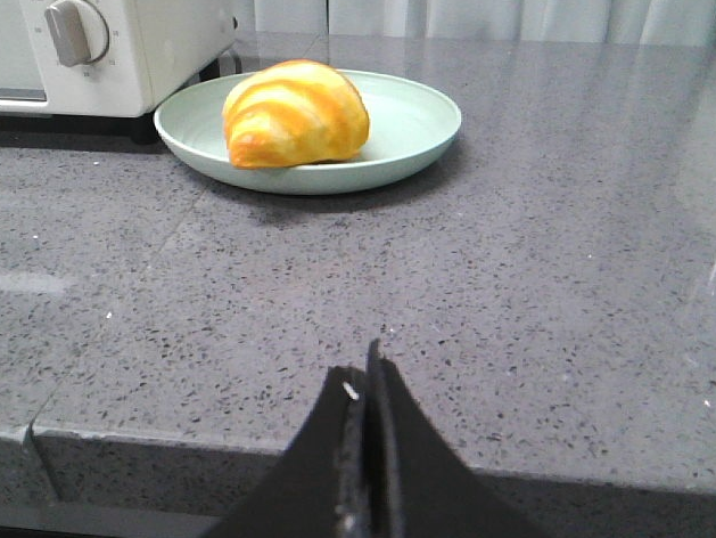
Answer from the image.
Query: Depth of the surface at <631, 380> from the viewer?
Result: It's 205 millimetres away.
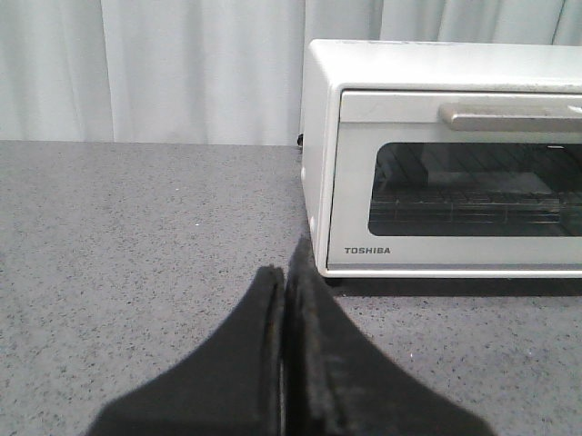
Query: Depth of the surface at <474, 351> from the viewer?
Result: It's 364 millimetres away.
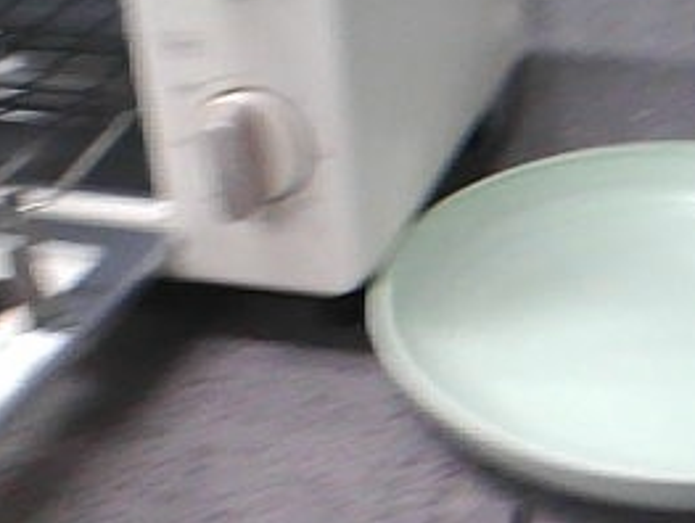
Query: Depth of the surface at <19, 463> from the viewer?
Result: It's 402 millimetres away.
